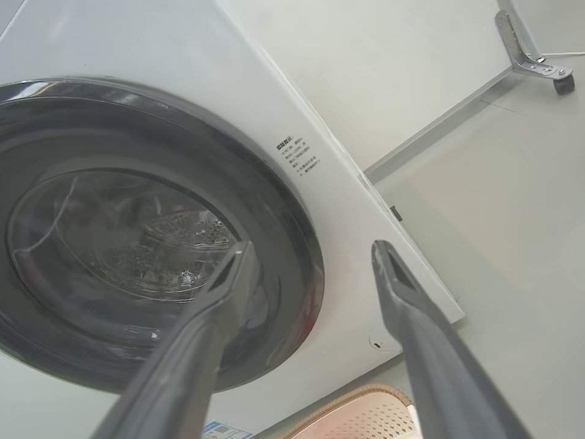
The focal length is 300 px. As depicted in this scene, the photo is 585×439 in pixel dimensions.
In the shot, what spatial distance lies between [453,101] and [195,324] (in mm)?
1062

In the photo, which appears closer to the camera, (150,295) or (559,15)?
(150,295)

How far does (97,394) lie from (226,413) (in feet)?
0.773

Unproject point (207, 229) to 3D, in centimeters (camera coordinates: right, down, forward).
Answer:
(-12.1, 1.5, 44.9)

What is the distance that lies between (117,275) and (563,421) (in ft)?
2.196

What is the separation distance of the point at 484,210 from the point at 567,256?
226 millimetres

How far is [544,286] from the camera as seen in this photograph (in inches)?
18.49

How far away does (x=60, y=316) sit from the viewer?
1.518 ft

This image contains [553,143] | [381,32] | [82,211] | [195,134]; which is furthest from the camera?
[381,32]

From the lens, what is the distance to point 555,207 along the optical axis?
21.86 inches

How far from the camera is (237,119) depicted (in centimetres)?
33.6

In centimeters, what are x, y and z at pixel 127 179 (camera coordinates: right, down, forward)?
(-20.0, -4.8, 39.4)

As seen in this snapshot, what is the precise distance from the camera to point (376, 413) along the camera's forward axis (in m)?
0.442

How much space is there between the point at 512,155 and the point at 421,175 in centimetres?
27.3

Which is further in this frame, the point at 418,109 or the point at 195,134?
the point at 418,109

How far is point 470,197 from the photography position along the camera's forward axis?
2.441 ft

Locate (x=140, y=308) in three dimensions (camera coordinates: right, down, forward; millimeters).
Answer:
(-250, 147, 515)

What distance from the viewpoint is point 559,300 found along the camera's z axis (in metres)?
0.438

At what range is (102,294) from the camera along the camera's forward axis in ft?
1.612

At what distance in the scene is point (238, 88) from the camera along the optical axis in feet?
1.060

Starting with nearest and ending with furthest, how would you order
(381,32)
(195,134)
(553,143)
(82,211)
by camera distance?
1. (195,134)
2. (82,211)
3. (553,143)
4. (381,32)

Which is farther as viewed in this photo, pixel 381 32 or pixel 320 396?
pixel 381 32

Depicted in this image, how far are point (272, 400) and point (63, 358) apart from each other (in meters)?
0.361
